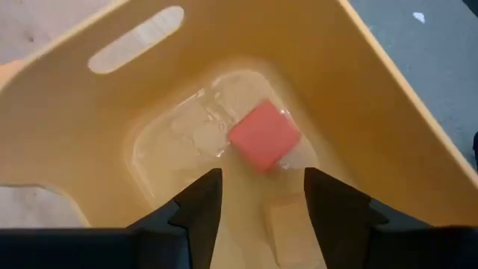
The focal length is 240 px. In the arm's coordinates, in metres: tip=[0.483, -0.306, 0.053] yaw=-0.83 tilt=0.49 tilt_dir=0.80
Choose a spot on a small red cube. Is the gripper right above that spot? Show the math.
Small red cube: at (263, 137)
Going straight down, the gripper lands at: (259, 175)
Offset right in the image ≈ 0.001 m
Offset up in the image ≈ 0.020 m
Image right, in the arm's axes = (cos(yaw), sin(yaw)) = (cos(-0.83), sin(-0.83)) = (0.675, -0.738)
Image up, in the arm's axes = (-sin(yaw), cos(yaw)) = (0.738, 0.675)
Move = offset right × image right + offset up × image up = 0.001 × (0.675, -0.738) + 0.020 × (0.738, 0.675) = (0.015, 0.013) m
Goal = tip + move = (0.483, -0.306) + (0.015, 0.013) = (0.498, -0.293) m
Length of the move = √(0.015² + 0.013²) = 0.01985 m
Lined up (within 0.02 m)? 0.01985 < 0.02, so yes
